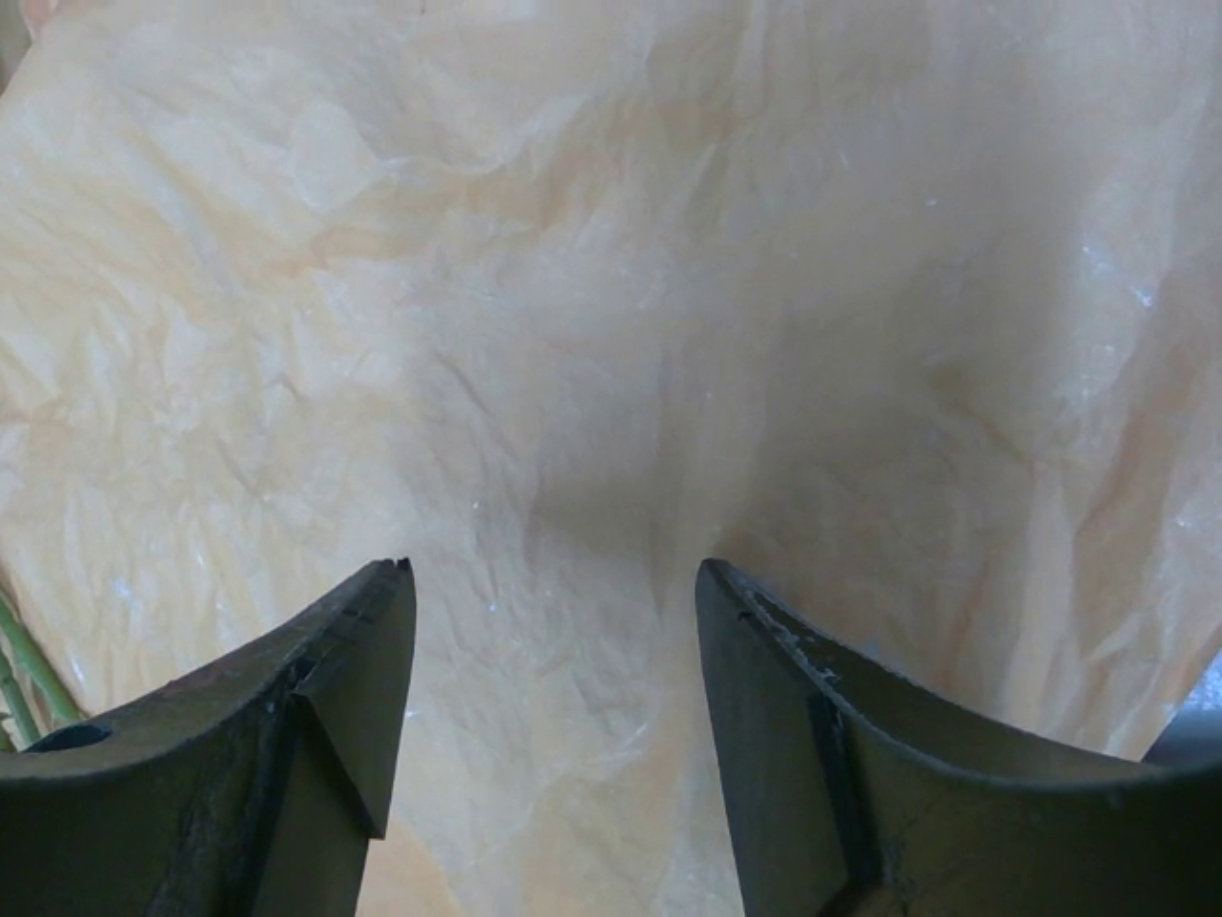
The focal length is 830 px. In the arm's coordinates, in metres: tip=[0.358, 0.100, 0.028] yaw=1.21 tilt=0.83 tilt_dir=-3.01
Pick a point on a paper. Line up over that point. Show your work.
Paper: at (558, 295)
Going straight down, the gripper lands at: (587, 557)
Offset right in the image ≈ -0.006 m
Offset up in the image ≈ 0.050 m
Image right, in the arm's axes = (cos(yaw), sin(yaw)) = (cos(1.21), sin(1.21)) = (0.353, 0.936)
Image up, in the arm's axes = (-sin(yaw), cos(yaw)) = (-0.936, 0.353)
Move = offset right × image right + offset up × image up = -0.006 × (0.353, 0.936) + 0.050 × (-0.936, 0.353) = (-0.049, 0.012) m
Goal = tip + move = (0.358, 0.100) + (-0.049, 0.012) = (0.309, 0.112) m
Length of the move = √((-0.049)² + 0.012²) = 0.050 m
Lined up to begin with (within 0.02 m)? 0.050 ≥ 0.02, so no
